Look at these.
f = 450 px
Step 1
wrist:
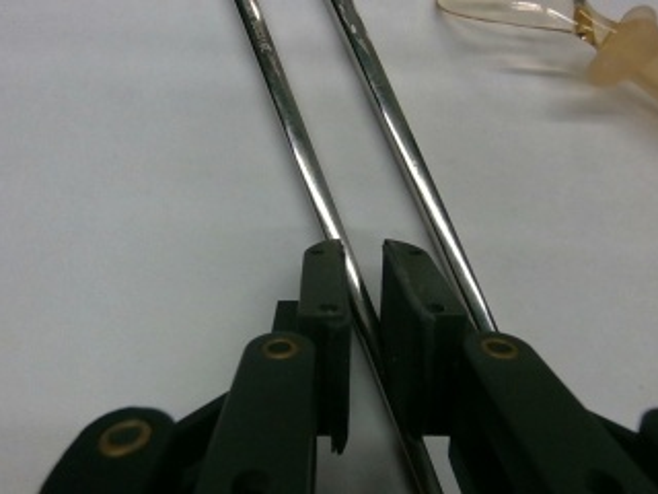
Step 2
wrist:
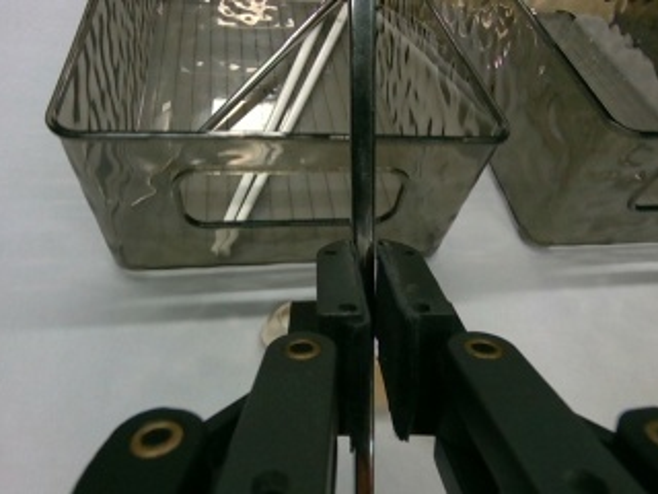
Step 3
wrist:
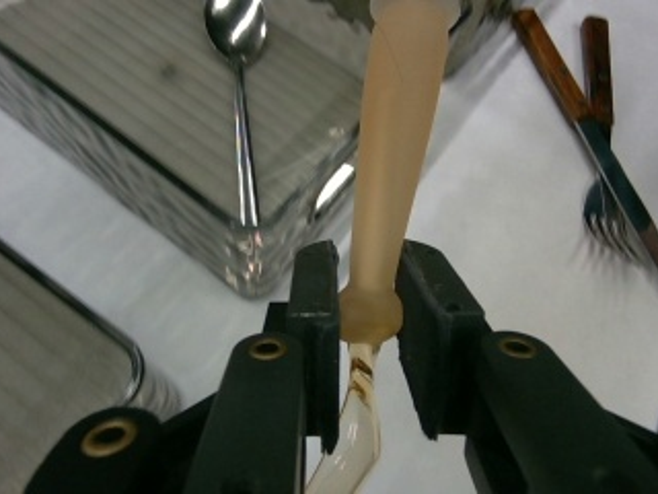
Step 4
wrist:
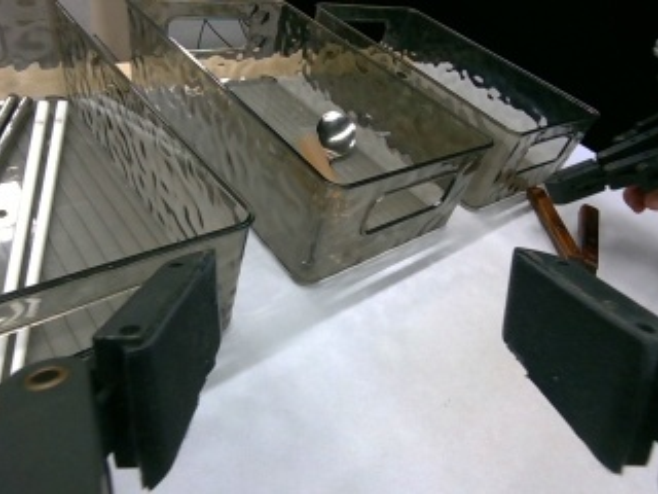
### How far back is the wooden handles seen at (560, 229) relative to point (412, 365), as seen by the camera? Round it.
0.13 metres.

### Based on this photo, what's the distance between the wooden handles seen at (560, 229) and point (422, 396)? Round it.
0.22 metres.

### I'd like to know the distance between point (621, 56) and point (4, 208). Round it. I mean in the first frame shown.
0.16 metres.

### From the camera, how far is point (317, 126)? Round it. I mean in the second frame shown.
0.26 metres.

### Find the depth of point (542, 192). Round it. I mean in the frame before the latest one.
0.25 metres.

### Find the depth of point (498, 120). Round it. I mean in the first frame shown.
0.12 metres.

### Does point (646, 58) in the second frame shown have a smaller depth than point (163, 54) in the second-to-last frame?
No.

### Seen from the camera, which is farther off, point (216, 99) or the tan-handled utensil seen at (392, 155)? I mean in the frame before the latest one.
Point (216, 99).

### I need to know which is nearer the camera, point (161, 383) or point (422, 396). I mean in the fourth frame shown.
Point (161, 383).

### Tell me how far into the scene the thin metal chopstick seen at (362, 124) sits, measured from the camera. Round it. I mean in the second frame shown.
0.10 metres.

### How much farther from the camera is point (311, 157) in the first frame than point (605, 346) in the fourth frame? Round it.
0.05 metres.

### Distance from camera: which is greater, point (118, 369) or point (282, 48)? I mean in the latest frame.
Point (282, 48).

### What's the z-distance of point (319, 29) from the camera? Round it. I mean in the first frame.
0.13 metres.

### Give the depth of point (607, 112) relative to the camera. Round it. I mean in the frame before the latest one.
0.28 metres.

